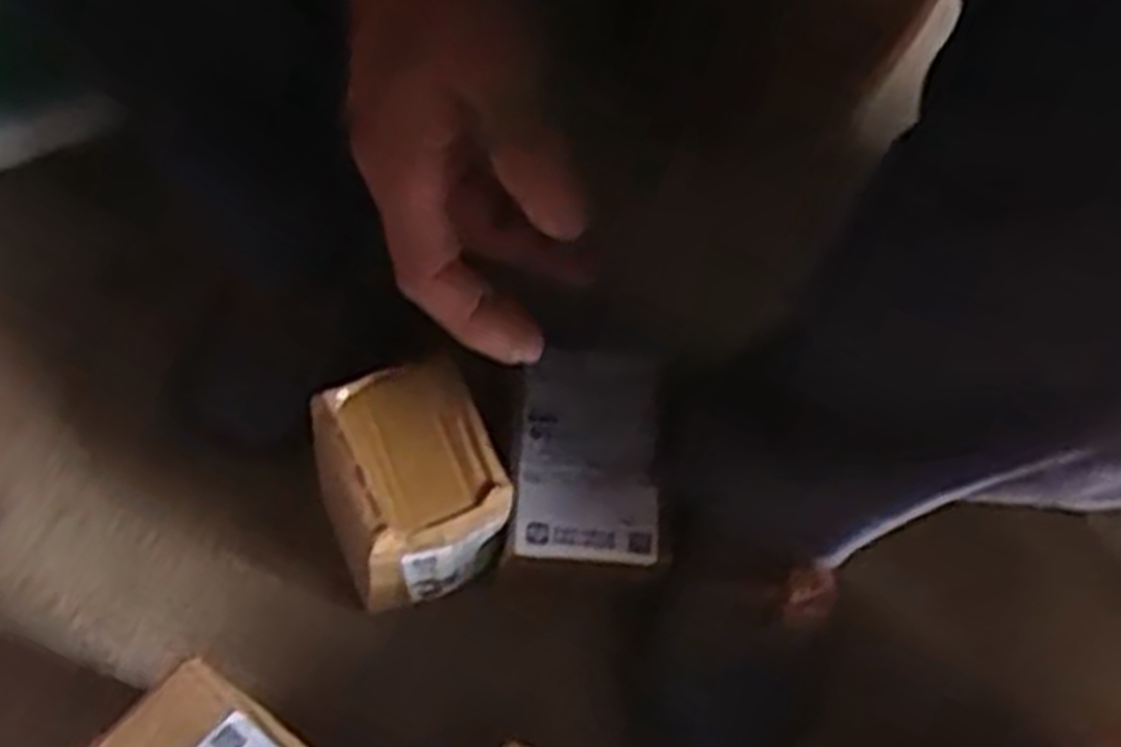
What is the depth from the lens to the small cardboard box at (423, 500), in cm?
64.5
